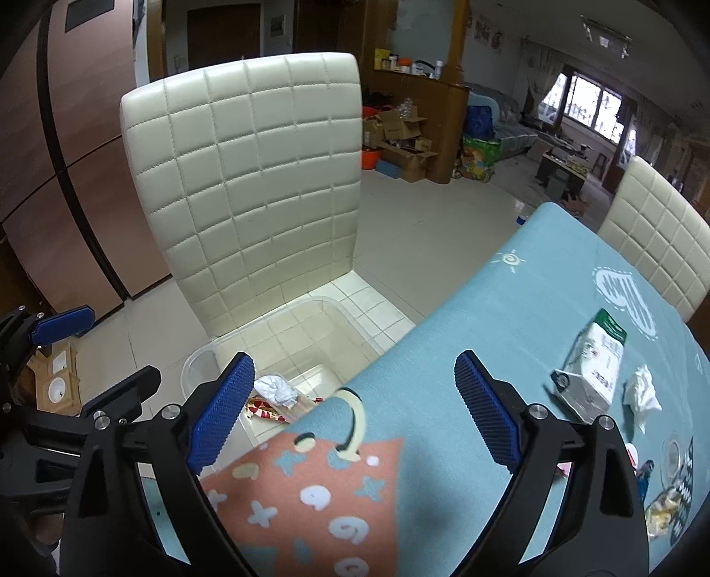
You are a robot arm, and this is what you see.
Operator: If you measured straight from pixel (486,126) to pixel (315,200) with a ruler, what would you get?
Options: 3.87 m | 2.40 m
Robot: 2.40 m
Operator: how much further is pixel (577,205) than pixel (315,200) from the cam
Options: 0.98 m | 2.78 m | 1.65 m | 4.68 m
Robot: 1.65 m
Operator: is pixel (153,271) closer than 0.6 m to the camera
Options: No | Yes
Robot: No
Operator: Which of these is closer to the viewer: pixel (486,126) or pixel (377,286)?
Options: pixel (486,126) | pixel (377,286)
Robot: pixel (377,286)
